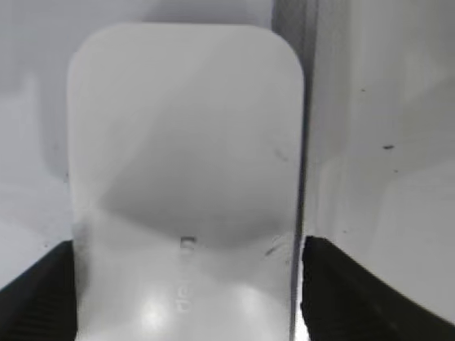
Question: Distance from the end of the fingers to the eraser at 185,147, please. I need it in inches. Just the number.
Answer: 1.5

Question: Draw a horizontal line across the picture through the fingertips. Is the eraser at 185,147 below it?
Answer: no

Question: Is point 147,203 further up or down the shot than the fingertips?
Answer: up

